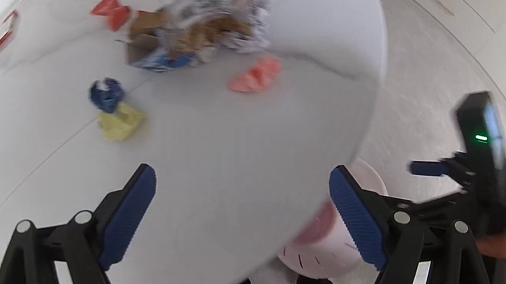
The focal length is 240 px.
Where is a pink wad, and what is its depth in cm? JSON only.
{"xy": [256, 78], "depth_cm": 24.9}
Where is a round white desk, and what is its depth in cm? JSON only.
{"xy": [208, 134], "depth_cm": 24.4}
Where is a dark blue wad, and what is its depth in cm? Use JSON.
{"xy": [107, 94], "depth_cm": 24.0}
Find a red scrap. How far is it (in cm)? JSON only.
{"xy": [111, 9], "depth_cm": 32.3}
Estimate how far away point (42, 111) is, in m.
0.273
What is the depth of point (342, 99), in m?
0.252
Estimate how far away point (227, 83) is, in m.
0.270
